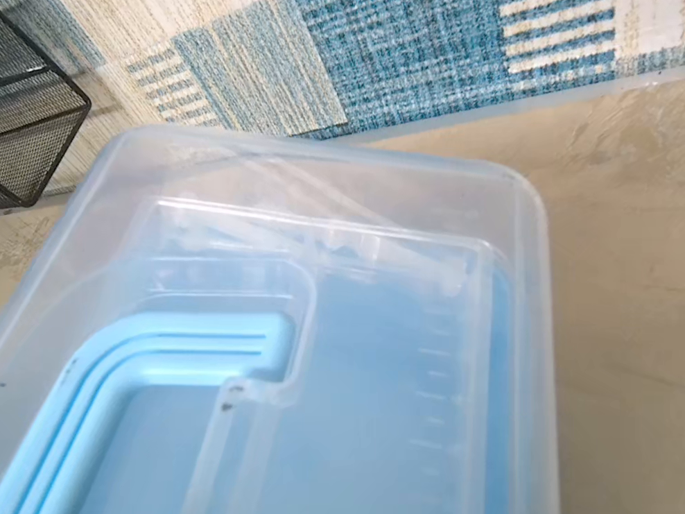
Prompt: Which is at a greater distance from the camera, the spot at (615, 241) or the spot at (53, 61)? Reply in plain English.
Response: My answer is the spot at (53, 61).

Prompt: How much distance lies between the spot at (193, 89) and the spot at (205, 33), point to point in inches? Reply in plain English.
Response: About 2.4 inches, straight-line.

Prompt: Quick one: the spot at (193, 89) or the spot at (367, 35), which is farther out from the camera? Reply in plain English.
Response: That's the spot at (193, 89).

Prompt: How far from the camera would you say the spot at (35, 73) is in inches? Reply in plain English.
Response: Close to 17.6 inches.

